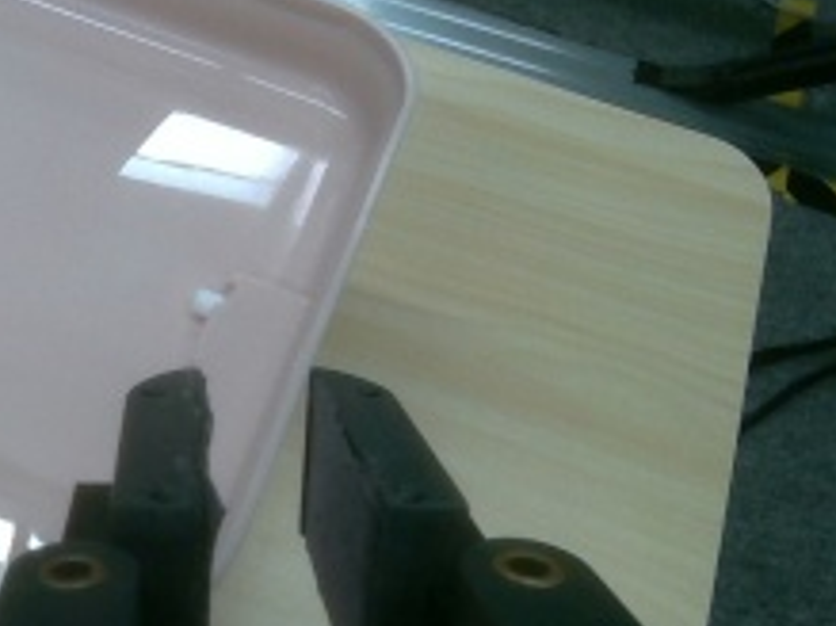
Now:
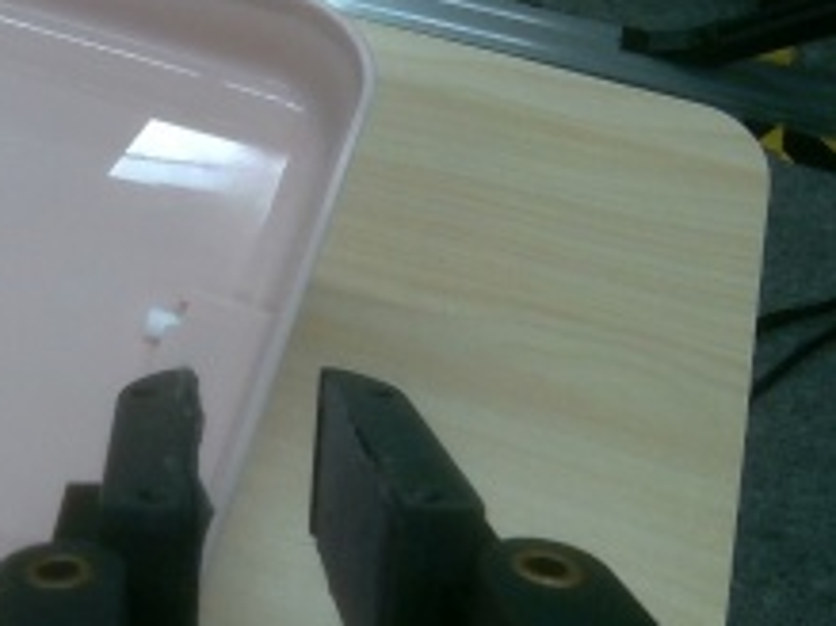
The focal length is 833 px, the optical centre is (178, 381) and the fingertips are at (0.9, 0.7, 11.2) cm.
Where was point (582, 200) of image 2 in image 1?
[593, 219]
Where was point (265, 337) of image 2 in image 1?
[303, 317]
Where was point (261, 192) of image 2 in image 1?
[303, 189]
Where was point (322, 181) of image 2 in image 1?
[362, 183]
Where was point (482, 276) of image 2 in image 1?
[495, 285]
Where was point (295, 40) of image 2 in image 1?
[343, 51]
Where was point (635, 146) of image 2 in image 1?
[647, 171]
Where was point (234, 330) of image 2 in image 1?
[278, 314]
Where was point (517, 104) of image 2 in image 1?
[537, 124]
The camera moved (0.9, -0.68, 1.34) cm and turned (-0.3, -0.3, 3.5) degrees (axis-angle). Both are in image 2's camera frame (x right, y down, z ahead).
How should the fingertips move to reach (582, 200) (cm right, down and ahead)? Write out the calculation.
Same point in image 1: (593, 219)
Lens distortion: small
With the camera's turn undone = (593, 219) rotated by (0.3, 0.3, -3.5) degrees = (588, 189)
Disparity in y = 189 - 200 = -11 px
Pixels from centre = 189 - 381 = -192 px
Depth = (focal length * move down - pixels from centre * move ahead) / disparity = (833 * (-0.68) - (-192) * 1.34) / (-11) = (-566.44 - (-257.28)) / (-11) = -309.16 / (-11) = 28.1 cm
Right of the camera = (x - centre x) * depth / focal length = (582 - 178) * 28.1 / 833 = 13.6 cm
Down from the camera = (y - centre y) * depth / focal length = (200 - 381) * 28.1 / 833 = -6.1 cm
From the fingertips = (right, down, depth) - fingertips = (13.6, -6.1, 28.1) - (0.9, 0.7, 11.2) = (12.7, -6.8, 16.9) cm
Between the fingers? no
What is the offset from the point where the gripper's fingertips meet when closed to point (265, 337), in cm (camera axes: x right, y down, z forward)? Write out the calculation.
Same point in image 1: (303, 317)
Lens distortion: small
With the camera's turn undone = (303, 317) rotated by (0.3, 0.3, -3.5) degrees = (303, 305)
Disparity in x = 303 - 265 = 38 px
Pixels from centre = 303 - 178 = 125 px
Depth = (focal length * move right - pixels from centre * move ahead) / disparity = (833 * 0.9 - 125 * 1.34) / 38 = (749.7 - 167.5) / 38 = 582.2 / 38 = 15.3 cm
Right of the camera = (x - centre x) * depth / focal length = (265 - 178) * 15.3 / 833 = 1.6 cm
Down from the camera = (y - centre y) * depth / focal length = (337 - 381) * 15.3 / 833 = -0.8 cm
From the fingertips = (right, down, depth) - fingertips = (1.6, -0.8, 15.3) - (0.9, 0.7, 11.2) = (0.7, -1.5, 4.1) cm
Between the fingers? no
